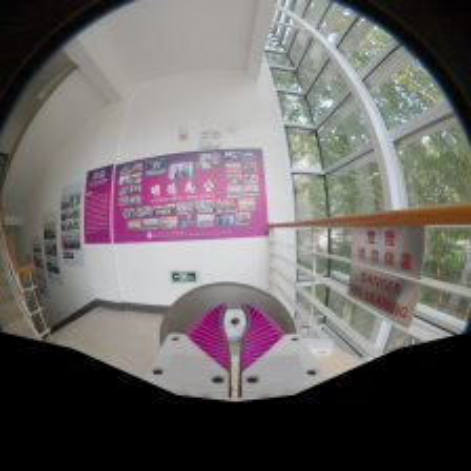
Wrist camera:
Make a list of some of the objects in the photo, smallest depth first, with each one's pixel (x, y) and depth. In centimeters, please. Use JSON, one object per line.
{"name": "gray round bin", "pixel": [188, 308], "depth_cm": 107.4}
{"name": "purple poster board", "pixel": [97, 200], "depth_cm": 223.5}
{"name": "purple poster board", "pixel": [196, 194], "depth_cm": 230.8}
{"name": "green exit sign", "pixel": [177, 276], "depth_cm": 235.8}

